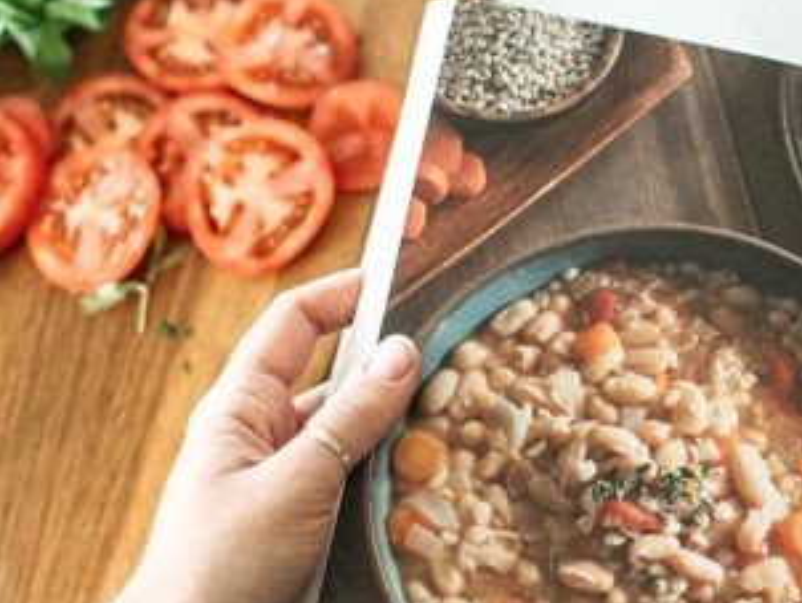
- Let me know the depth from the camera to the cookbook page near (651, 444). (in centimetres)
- Around 82.6 centimetres.
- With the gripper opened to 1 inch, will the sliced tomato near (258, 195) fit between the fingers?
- No.
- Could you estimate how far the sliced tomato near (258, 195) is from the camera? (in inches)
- Around 37.0 inches.
